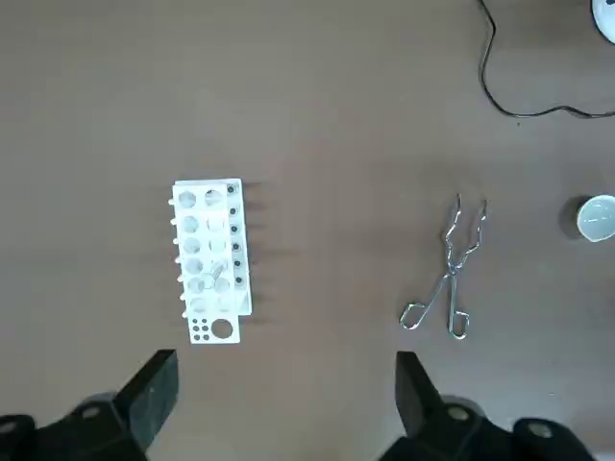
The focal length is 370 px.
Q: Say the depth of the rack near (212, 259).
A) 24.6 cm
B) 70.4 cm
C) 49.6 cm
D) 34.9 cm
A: C
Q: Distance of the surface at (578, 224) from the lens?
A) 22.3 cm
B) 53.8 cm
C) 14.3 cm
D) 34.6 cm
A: B
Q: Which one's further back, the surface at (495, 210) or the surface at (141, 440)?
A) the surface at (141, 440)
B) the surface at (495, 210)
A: B
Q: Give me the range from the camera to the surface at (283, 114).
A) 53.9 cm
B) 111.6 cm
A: A
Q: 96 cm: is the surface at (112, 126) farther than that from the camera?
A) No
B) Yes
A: A
